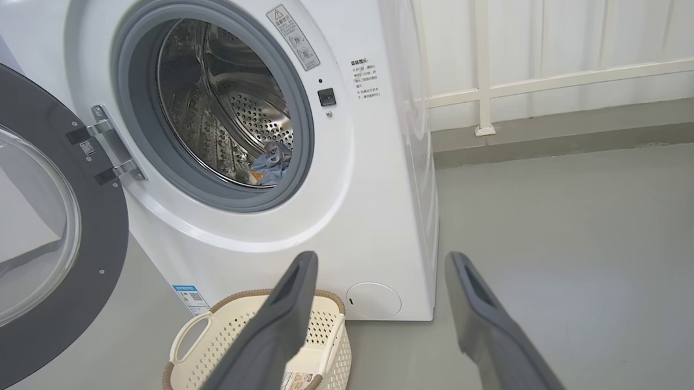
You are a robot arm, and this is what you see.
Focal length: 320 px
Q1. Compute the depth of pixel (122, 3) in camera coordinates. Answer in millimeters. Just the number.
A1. 433

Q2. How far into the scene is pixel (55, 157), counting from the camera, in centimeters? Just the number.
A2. 47.2

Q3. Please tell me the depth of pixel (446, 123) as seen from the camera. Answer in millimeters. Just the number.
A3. 1225

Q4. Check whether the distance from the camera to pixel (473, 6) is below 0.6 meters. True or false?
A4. False

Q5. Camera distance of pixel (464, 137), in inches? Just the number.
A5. 46.3

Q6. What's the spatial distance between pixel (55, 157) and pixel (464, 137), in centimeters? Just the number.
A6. 111.5

